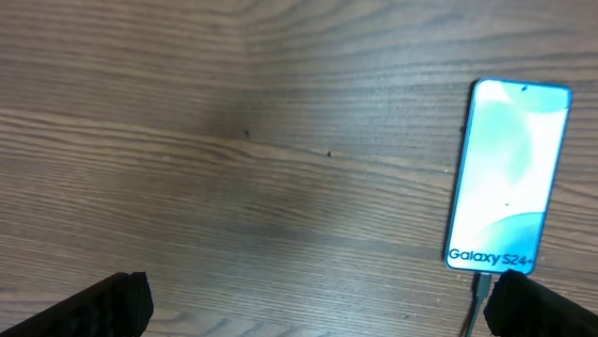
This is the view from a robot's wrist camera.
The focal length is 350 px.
**How distant is the surface at (427, 300) from the surface at (61, 87)?
(A) 0.501 m
(B) 0.357 m
(C) 0.704 m**
B

**How distant is the surface at (36, 151) from the surface at (82, 243)?
(A) 0.058 m
(B) 0.039 m
(C) 0.087 m
(D) 0.129 m**
C

**How distant is the surface at (571, 164) from the surface at (125, 93)?
(A) 1.261 m
(B) 0.682 m
(C) 2.333 m
(D) 0.368 m**
D

**The surface at (427, 300) closer than 0.6 m to the lens?
(A) No
(B) Yes**
B

**How much distance separates the camera from the surface at (82, 243)?
(A) 0.306 m
(B) 0.144 m
(C) 0.653 m
(D) 1.391 m**
A

**Find the distance between the surface at (61, 87) and the camera.
(A) 0.284 m
(B) 0.529 m**
A

